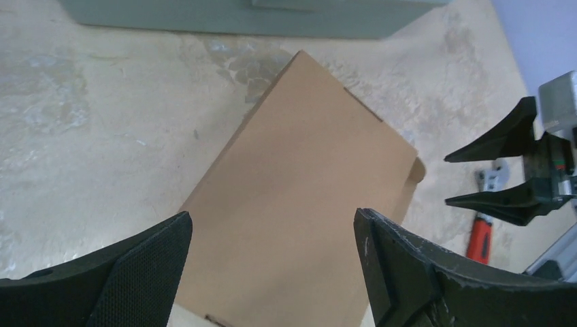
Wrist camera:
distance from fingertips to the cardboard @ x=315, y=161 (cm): 14.5
